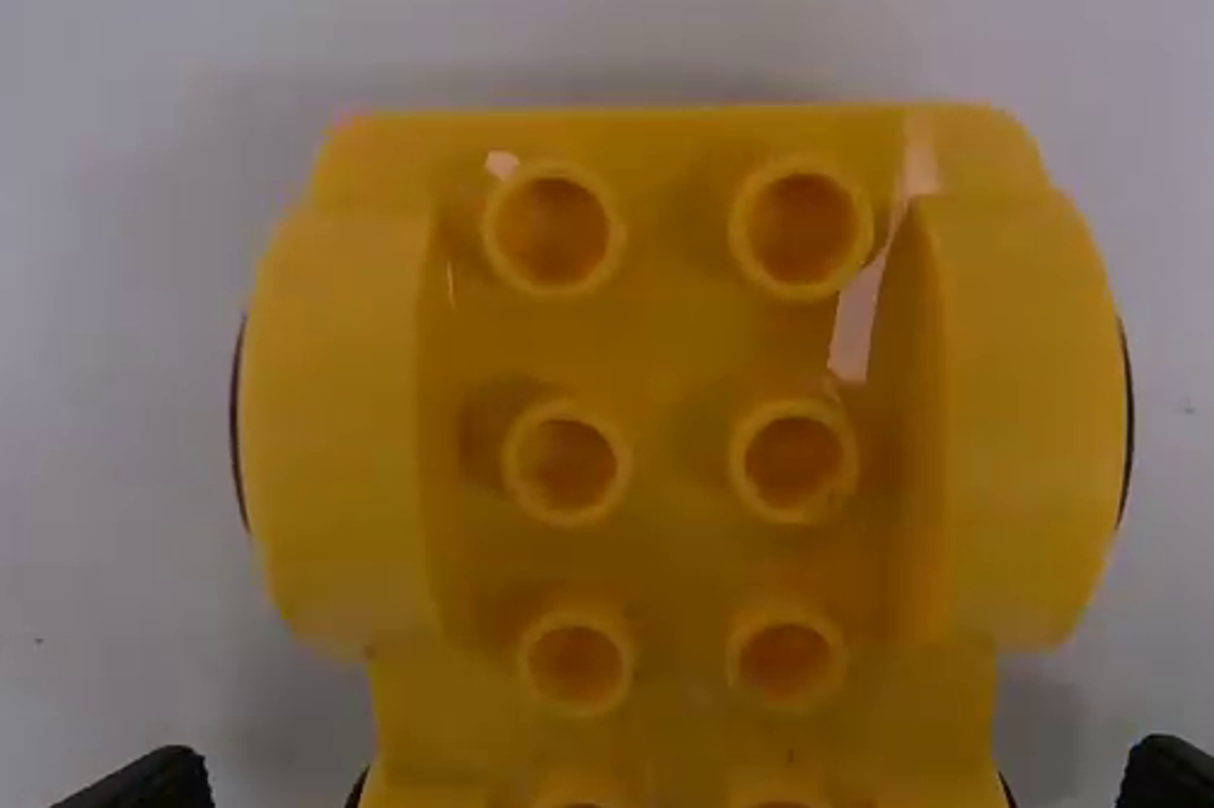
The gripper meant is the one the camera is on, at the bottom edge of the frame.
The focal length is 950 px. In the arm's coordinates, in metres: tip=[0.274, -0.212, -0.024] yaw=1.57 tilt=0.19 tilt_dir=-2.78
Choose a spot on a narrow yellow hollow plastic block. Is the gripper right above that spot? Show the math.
Narrow yellow hollow plastic block: at (678, 584)
Spot straight below the gripper: (668, 796)
Error right in the image ≈ 0.002 m
Error up in the image ≈ 0.031 m
Image right, in the arm's axes = (cos(yaw), sin(yaw)) = (cos(1.57), sin(1.57)) = (0.001, 1.000)
Image up, in the arm's axes = (-sin(yaw), cos(yaw)) = (-1.000, 0.001)
Move = error right × image right + error up × image up = 0.002 × (0.001, 1.000) + 0.031 × (-1.000, 0.001) = (-0.031, 0.002) m
Goal = tip + move = (0.274, -0.212) + (-0.031, 0.002) = (0.243, -0.210) m
Length of the move = √((-0.031)² + 0.002²) = 0.031 m
Lined up (within 0.02 m)? 0.031 ≥ 0.02, so no
